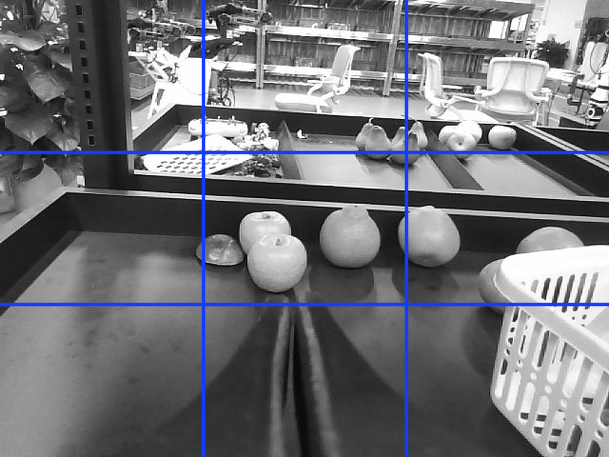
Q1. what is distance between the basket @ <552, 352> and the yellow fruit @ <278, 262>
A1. Roughly 0.336 m in a straight line.

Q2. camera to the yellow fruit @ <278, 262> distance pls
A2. That's 0.629 m.

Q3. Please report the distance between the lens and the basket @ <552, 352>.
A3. The depth is 0.390 m.

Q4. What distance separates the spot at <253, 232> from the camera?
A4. Approximately 0.706 m.

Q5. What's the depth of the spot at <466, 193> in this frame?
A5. Estimated at 0.902 m.

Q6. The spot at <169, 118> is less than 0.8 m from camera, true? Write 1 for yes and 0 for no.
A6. 0

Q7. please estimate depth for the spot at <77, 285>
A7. Its depth is about 0.626 m.

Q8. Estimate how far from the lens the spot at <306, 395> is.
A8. Close to 0.089 m.

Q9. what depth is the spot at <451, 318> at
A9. Roughly 0.634 m from the viewpoint.

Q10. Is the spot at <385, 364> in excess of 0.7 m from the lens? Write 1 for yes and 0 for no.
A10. 0

